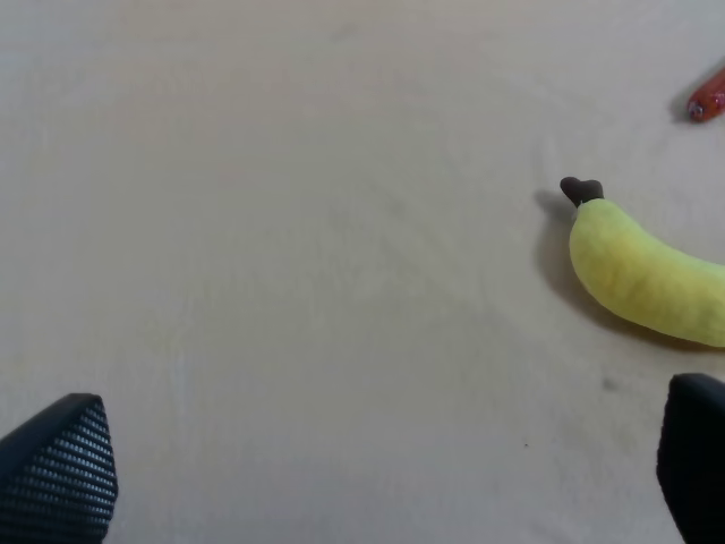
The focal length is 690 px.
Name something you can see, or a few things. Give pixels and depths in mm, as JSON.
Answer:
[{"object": "yellow plush banana", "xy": [640, 272], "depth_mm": 394}]

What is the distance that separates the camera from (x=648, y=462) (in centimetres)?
37.3

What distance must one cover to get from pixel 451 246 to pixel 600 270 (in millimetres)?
94

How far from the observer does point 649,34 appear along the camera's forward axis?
0.590 m

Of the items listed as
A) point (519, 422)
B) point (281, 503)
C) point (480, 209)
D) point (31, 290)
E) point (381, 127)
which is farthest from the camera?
point (381, 127)

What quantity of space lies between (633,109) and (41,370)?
451 millimetres

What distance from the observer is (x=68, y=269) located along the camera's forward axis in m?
0.427

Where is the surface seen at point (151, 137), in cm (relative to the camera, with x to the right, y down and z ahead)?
(-15.2, -9.6, 49.3)

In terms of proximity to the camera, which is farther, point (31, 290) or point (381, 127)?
point (381, 127)

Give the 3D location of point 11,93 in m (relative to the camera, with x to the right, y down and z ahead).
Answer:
(-0.259, -0.132, 0.512)

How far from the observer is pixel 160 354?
1.301ft

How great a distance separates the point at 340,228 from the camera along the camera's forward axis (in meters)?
0.456

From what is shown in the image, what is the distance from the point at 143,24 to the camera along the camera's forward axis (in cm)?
56.5

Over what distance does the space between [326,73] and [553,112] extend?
6.97 inches

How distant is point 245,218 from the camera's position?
0.456 metres

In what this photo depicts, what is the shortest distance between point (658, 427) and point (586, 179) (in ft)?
0.607

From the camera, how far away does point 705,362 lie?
0.411 m

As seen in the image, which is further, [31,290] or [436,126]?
[436,126]
